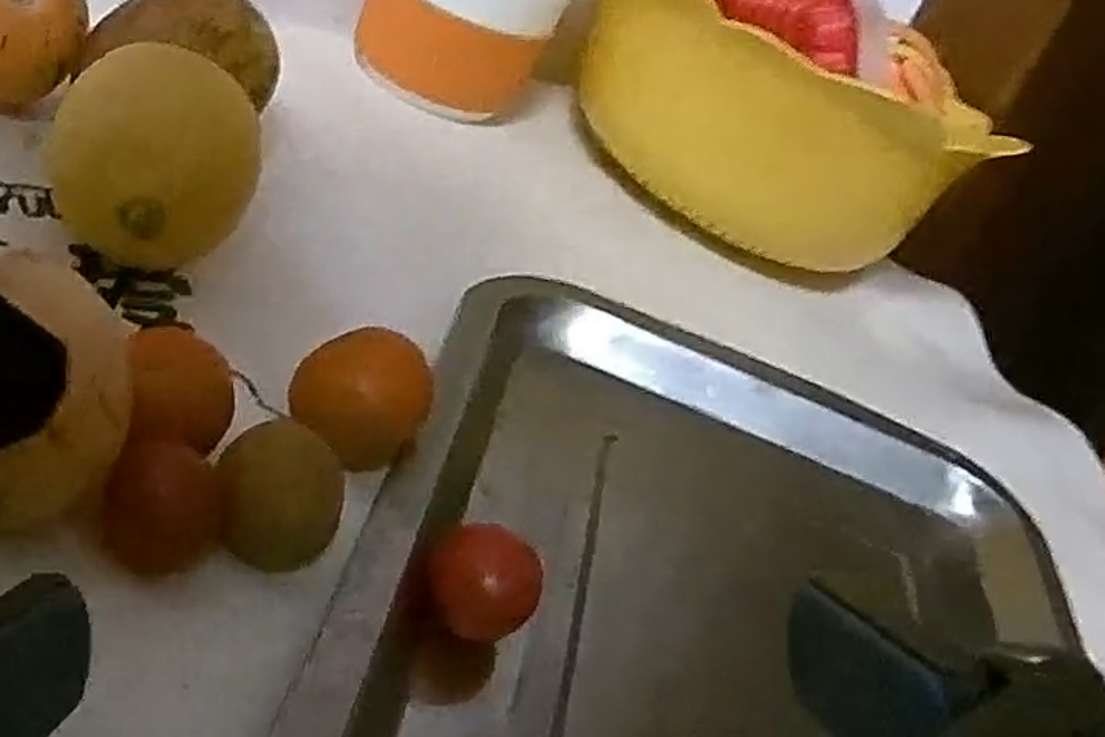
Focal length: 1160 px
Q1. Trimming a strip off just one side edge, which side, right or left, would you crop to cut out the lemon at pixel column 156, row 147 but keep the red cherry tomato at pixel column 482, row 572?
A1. Left.

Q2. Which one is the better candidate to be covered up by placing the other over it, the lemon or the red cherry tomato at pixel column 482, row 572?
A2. The red cherry tomato.

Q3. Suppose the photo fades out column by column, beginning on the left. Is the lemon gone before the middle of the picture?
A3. Yes.

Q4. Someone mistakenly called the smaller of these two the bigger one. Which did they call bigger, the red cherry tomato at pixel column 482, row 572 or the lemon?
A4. The red cherry tomato.

